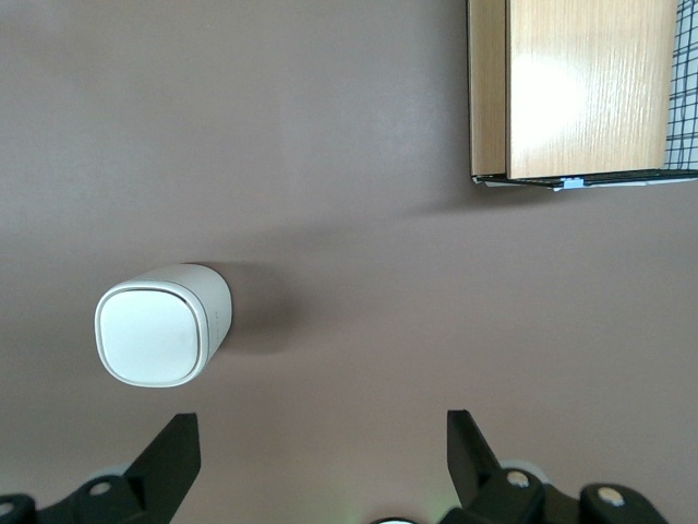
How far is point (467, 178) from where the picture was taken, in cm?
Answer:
Roughly 57.9 cm.
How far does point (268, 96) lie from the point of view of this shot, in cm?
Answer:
Roughly 56.0 cm.
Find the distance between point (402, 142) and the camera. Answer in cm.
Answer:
Roughly 57.0 cm.
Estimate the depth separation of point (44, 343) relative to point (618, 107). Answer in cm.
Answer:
Roughly 22.9 cm.
